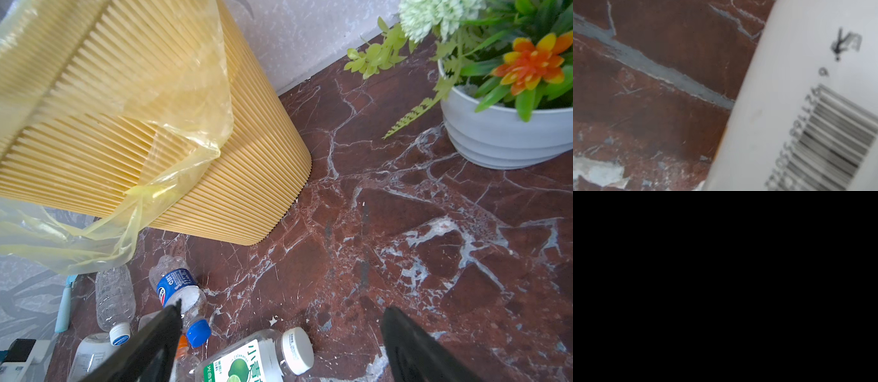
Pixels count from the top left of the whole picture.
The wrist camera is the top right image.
In this picture, how far from the camera is the spot at pixel column 673, row 124 (m)? Leave out the unit.

0.126

Is the spot at pixel column 652, row 160 more in the foreground than the spot at pixel column 723, row 10? Yes or no?

No.

In this photo, does the spot at pixel column 666, row 93 lie less than 0.23m from the point the shot was taken from? Yes or no?

Yes.

Work out how far the spot at pixel column 701, row 27 is from the camera's viewpoint. Report lengths in m. Leave out the unit.

0.114

Less than 0.3m between the lens and the spot at pixel column 644, row 136? Yes or no?

Yes.

Is the spot at pixel column 581, row 24 out past 0.2m from the camera? Yes or no?

No.

Kindly provide the distance between the spot at pixel column 666, row 93 and the spot at pixel column 652, row 160. Report lengths in m. Leave out the unit.

0.031

